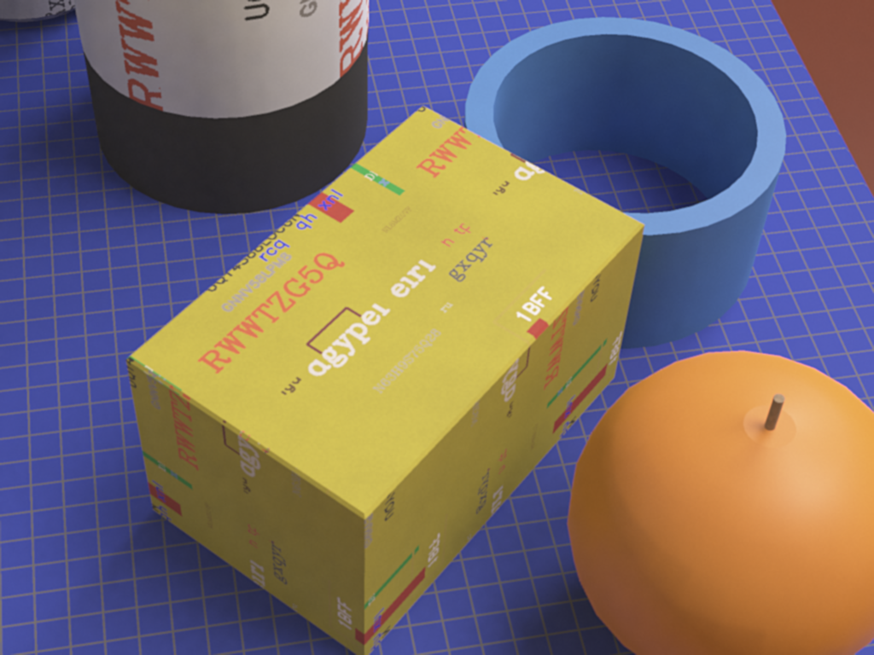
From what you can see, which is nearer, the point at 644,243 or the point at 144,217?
the point at 644,243

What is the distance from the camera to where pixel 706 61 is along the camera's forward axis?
1.530 ft

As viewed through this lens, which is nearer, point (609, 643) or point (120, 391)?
point (609, 643)

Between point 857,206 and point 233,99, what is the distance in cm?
20.0

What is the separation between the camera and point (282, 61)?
444mm

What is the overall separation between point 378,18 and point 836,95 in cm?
101.3

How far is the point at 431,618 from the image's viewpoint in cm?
39.5

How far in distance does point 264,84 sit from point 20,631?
0.166m

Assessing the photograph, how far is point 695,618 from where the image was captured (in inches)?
13.39

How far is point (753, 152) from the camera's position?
1.479 feet

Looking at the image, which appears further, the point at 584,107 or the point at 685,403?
the point at 584,107

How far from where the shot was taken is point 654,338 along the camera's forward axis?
453 millimetres

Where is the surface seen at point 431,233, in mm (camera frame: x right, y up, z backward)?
(-1, 24, -393)

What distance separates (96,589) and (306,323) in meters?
0.091

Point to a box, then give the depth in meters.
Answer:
(384,372), 0.363 meters

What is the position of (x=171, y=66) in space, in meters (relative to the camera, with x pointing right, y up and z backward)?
(-0.075, 0.073, -0.440)

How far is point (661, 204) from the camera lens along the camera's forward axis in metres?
0.494

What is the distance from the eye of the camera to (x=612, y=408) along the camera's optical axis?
1.219 feet
